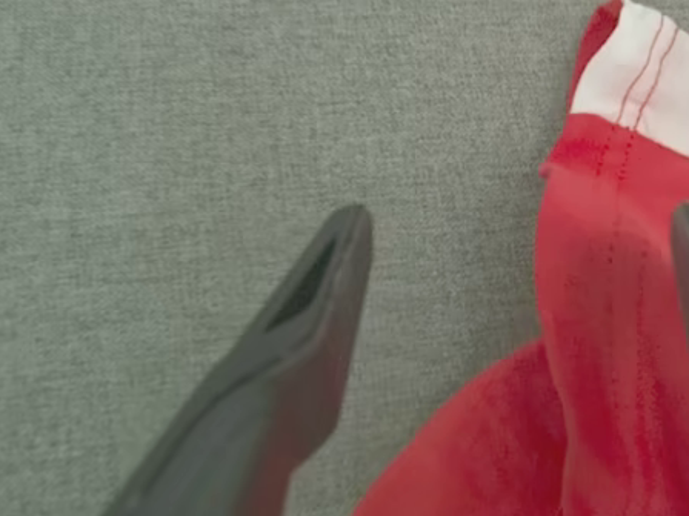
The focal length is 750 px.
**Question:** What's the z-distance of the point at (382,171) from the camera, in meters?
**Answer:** Maybe 0.176 meters.

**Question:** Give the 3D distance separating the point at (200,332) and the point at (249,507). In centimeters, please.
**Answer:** 9.3 centimeters

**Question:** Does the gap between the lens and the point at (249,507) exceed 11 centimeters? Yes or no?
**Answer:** no

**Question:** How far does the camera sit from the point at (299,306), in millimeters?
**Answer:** Around 95 millimeters.

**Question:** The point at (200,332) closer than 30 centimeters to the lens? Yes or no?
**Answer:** yes

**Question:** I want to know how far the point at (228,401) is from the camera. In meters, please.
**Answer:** About 0.081 meters from the camera.

